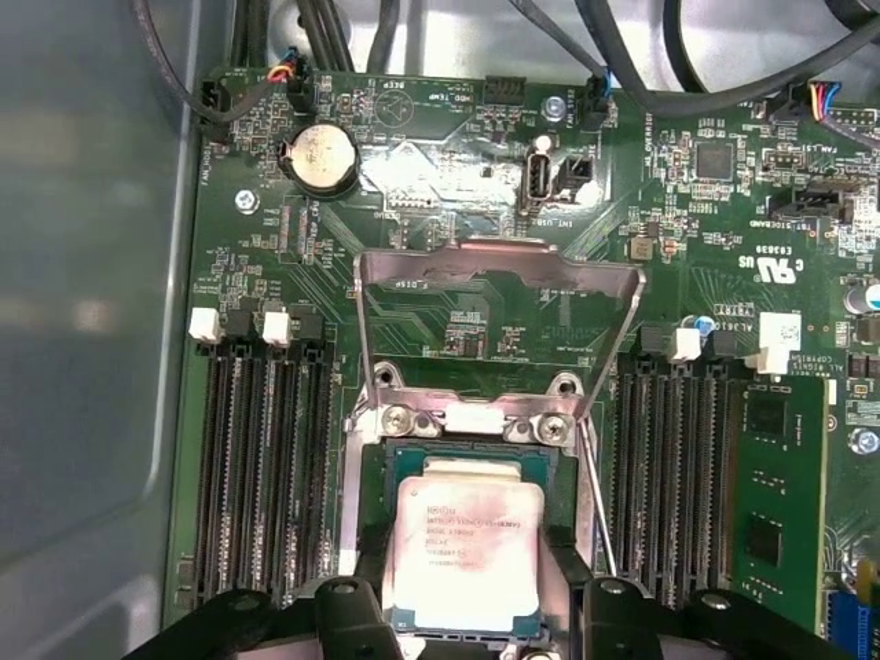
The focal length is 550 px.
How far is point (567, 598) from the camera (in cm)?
12.0
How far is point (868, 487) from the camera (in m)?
0.165
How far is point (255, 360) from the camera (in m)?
0.162
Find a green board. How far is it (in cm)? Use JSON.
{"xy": [442, 151], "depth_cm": 17.1}
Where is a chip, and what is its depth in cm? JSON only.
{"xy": [712, 154], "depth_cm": 17.1}
